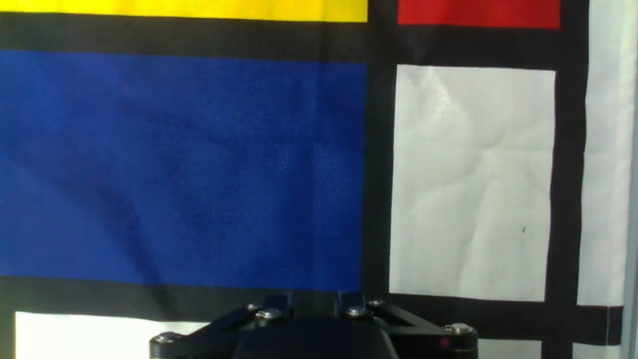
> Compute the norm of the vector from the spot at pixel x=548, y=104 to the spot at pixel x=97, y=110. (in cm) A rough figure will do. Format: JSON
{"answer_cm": 28}
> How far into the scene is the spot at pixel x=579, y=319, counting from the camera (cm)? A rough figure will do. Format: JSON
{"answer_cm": 28}
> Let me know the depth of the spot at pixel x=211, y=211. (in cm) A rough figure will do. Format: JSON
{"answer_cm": 28}
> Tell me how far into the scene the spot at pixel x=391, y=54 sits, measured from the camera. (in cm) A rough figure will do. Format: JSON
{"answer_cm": 28}
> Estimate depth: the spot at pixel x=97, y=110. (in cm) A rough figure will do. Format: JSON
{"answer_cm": 29}
